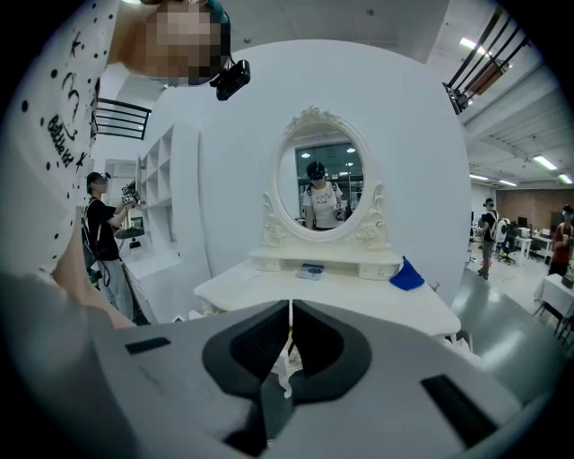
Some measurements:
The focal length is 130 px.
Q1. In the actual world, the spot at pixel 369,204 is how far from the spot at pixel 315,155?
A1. Roughly 37.0 centimetres

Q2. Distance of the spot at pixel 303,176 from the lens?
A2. Roughly 69.3 centimetres

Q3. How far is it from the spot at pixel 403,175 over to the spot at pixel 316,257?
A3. Roughly 57.6 centimetres

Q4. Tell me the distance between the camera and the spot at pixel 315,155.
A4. Roughly 65.0 centimetres

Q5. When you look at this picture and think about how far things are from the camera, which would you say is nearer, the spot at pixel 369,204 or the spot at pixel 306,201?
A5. The spot at pixel 369,204

